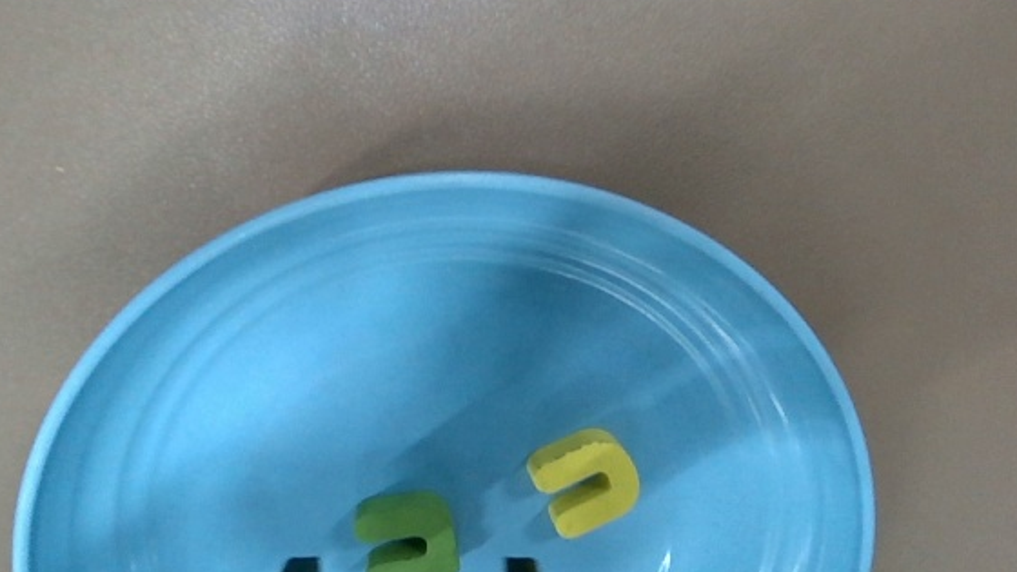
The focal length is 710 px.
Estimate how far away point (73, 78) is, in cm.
14.8
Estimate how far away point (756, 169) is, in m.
0.17
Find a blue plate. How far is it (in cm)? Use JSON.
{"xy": [389, 335], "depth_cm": 16.3}
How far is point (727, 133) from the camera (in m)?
0.16
